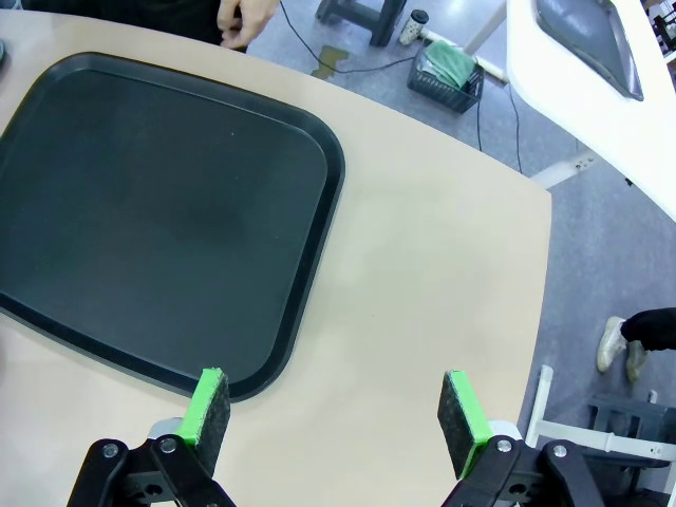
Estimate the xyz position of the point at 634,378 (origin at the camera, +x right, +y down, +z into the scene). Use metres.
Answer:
(1.465, 0.573, 1.418)

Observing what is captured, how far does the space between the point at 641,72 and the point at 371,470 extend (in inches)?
35.42

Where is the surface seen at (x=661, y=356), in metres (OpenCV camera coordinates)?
(1.866, 0.539, 1.575)

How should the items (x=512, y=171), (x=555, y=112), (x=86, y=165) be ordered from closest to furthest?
(x=86, y=165) < (x=512, y=171) < (x=555, y=112)

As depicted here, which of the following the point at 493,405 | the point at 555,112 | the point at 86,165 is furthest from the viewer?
the point at 555,112

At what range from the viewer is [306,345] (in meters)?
0.313

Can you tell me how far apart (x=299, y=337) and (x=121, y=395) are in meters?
0.160

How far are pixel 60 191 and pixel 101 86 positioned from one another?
0.117m

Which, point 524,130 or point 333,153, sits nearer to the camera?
point 333,153

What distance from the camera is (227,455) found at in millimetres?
279

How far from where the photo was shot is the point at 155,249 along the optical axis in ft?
0.954

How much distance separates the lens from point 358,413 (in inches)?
12.30

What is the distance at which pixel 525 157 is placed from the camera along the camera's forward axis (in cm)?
153.8

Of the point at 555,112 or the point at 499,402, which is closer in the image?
the point at 499,402

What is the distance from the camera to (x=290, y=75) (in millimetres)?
355

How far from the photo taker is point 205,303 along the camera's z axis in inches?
11.55

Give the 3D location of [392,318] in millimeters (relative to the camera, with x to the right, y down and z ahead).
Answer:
(48, 49, 335)

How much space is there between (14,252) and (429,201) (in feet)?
1.323

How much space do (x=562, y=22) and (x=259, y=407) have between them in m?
0.730

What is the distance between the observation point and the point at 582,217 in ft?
5.104

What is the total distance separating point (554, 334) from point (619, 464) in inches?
24.76

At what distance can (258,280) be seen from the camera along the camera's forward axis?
0.308 metres
